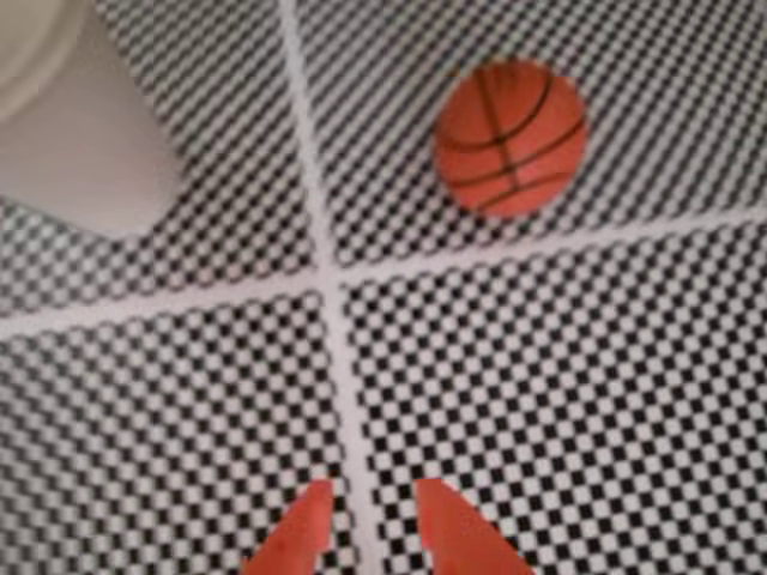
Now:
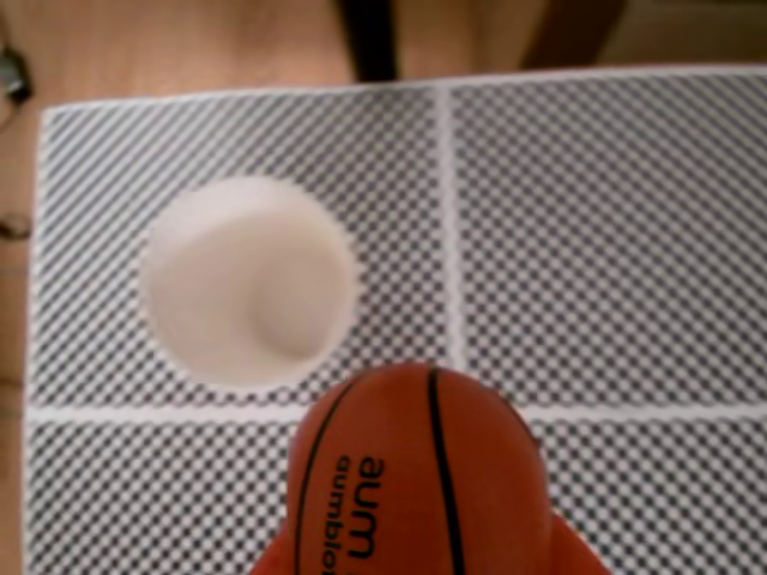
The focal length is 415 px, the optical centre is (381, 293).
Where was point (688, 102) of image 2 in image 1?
out of view
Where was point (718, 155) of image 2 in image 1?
out of view
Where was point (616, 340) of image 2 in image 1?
hidden
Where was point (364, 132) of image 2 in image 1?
out of view
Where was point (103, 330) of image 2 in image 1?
out of view
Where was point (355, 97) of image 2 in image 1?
out of view
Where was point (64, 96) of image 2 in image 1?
out of view
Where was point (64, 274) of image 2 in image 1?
out of view
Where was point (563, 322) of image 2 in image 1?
hidden
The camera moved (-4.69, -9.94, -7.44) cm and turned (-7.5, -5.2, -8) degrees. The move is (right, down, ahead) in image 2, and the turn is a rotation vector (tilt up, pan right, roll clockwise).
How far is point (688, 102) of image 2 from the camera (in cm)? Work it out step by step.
Match in image 1: out of view, so can't triangulate
Depth ≈ 25.4 cm
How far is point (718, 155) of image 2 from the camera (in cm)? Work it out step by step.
Match in image 1: out of view, so can't triangulate
Depth ≈ 25.2 cm
